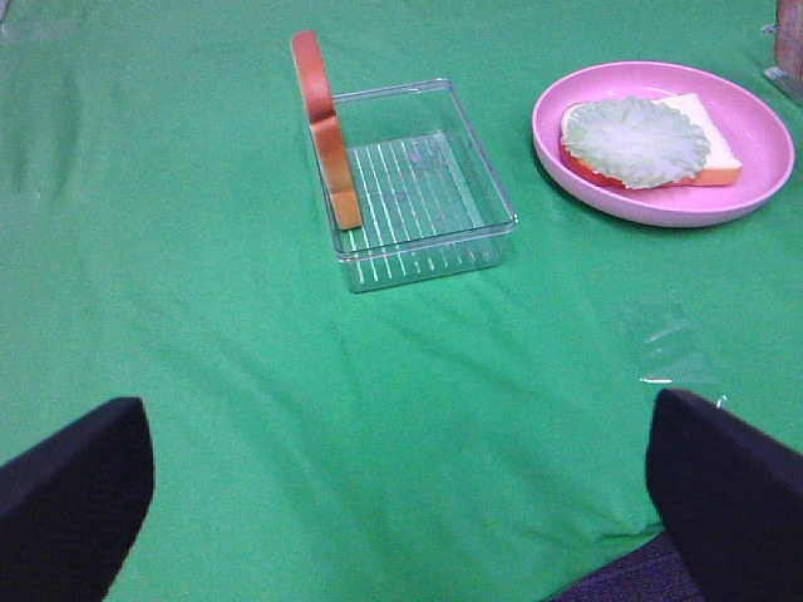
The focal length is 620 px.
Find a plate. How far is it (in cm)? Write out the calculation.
Location: (759, 138)
Edges: (535, 144), (792, 144)
Apparent size = 792 - 535 = 257 px
Actual size ≈ 21.0 cm
Distance = focal length · actual size / apparent size = 620 · 21.0 / 257 = 50.7 cm
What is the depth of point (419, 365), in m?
0.418
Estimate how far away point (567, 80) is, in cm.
58.3
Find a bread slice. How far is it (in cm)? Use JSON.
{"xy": [723, 168], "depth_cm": 49.9}
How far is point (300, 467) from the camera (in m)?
0.375
